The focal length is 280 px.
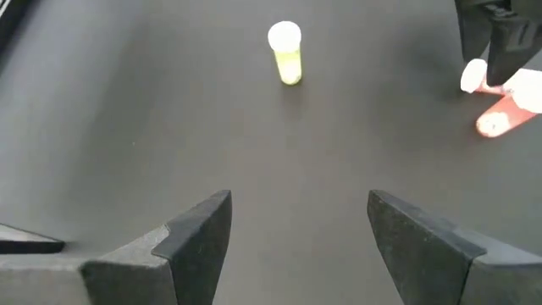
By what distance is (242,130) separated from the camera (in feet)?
0.916

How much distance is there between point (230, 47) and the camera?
313 mm

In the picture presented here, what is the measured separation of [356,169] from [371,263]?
0.264 feet

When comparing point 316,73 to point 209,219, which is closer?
point 209,219

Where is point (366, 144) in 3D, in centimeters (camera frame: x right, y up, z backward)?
(8.7, 1.0, -25.7)

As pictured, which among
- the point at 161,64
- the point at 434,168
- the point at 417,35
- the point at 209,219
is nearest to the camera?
the point at 209,219

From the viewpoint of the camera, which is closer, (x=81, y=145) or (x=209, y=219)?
(x=209, y=219)

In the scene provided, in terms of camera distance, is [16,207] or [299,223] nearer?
[299,223]

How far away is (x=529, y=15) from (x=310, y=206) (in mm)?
186

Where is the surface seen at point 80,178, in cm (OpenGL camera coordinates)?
(-20.5, -2.5, -28.9)

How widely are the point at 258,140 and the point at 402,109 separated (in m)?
0.142

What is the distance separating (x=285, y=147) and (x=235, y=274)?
0.124 m

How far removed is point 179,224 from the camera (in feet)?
0.241

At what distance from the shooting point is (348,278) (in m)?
0.225

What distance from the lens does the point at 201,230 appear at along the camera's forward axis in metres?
0.073

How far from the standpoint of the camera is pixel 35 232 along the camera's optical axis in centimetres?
27.7

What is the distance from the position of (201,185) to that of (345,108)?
0.527 ft

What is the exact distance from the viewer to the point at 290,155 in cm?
26.4

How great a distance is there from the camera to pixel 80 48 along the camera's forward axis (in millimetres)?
346

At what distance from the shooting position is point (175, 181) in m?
0.272

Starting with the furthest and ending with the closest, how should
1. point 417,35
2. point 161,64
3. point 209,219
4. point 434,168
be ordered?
point 161,64
point 417,35
point 434,168
point 209,219

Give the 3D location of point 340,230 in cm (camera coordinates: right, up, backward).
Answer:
(5.8, -6.6, -23.7)

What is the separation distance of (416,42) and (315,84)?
0.371 ft
